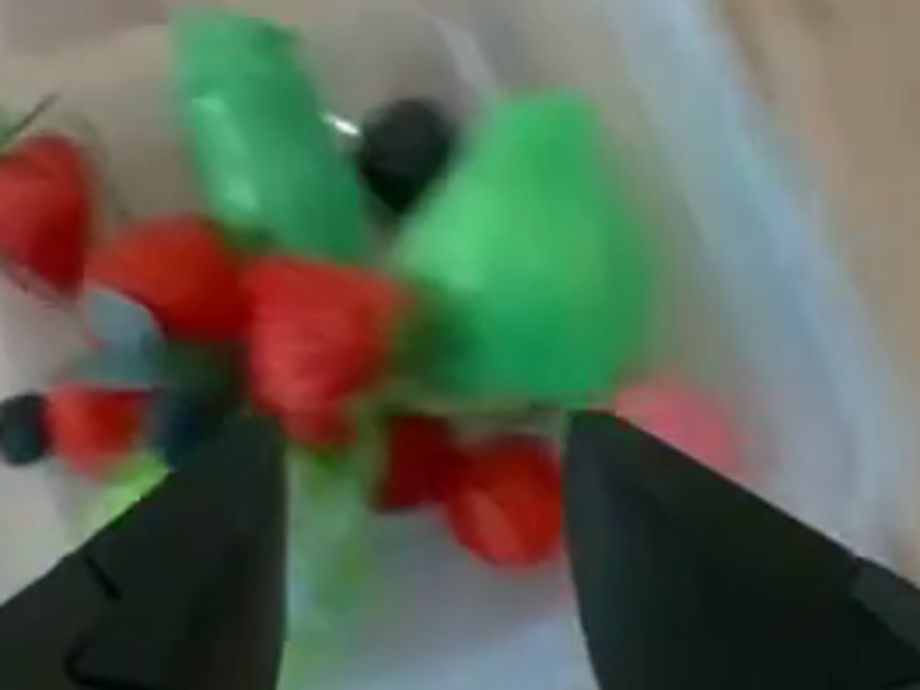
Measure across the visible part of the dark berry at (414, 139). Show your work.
Physical size ≈ 2.2 cm
Edge pixels: (368, 185), (443, 111)
Size in the image = √((443 − 368)² + (185 − 111)²) = 105 px
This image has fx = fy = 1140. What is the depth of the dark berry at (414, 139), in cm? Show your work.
Depth = focal length × physical size ÷ size in the image = 1140 × 2.2 ÷ 105 = 23.9 cm
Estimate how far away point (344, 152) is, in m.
0.235
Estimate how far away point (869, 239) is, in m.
0.248
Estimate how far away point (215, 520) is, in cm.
8.0
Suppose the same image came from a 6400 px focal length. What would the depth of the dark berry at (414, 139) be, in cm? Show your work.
Depth = focal length × physical size ÷ size in the image = 6400 × 2.2 ÷ 105 = 134.1 cm
